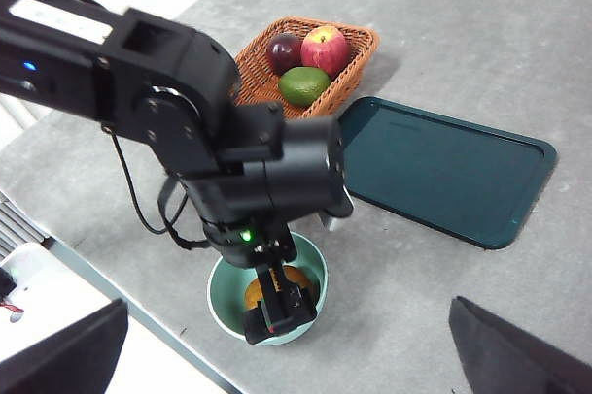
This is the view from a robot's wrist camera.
Q1. Tell me whether the dark tray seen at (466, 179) is left or right of the end effector.
A1. right

Q2. Is the gripper going to be short of the dark tray even after moving 80 cm in the direction it points? True or false?
A2. false

Q3. With respect to the gripper, is the mint-green bowl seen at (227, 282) located on the left or on the right?
A3. left

Q4. Would moving the gripper 40 cm in its pointing direction leave it still before the mint-green bowl? True or false?
A4. false

